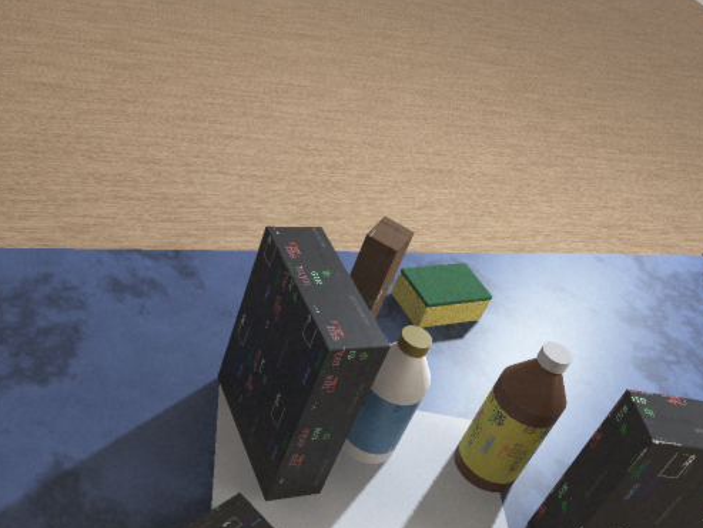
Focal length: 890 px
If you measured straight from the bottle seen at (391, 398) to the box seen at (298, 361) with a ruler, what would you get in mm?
Around 129 mm

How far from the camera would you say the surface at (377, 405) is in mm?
Around 847 mm

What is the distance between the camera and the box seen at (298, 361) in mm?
Around 748 mm

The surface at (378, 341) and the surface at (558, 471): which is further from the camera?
The surface at (558, 471)

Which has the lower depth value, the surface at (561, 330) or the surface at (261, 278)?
The surface at (261, 278)

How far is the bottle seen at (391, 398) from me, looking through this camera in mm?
Around 837 mm

